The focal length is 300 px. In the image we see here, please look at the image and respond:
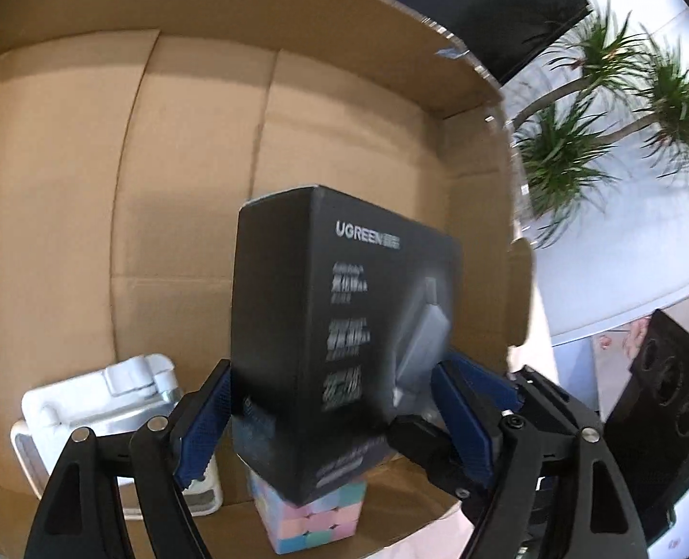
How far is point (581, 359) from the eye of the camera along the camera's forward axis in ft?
4.027

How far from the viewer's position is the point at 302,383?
83 mm

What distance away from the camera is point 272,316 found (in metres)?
0.089

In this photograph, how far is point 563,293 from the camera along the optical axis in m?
1.309

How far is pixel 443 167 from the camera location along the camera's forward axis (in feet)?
0.728

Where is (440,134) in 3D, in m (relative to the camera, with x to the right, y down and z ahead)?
(0.083, -0.124, 0.222)

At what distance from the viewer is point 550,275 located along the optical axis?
1.353 m

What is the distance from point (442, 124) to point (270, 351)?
0.766 ft

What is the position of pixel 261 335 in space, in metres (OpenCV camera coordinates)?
(-0.027, 0.018, 0.093)

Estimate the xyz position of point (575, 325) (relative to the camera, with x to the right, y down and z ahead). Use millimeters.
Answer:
(1297, 253, 1270)

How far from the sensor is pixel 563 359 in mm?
1324

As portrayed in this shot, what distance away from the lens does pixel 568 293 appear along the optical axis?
1279mm

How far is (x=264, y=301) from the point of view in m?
0.091

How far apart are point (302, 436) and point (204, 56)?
0.191m
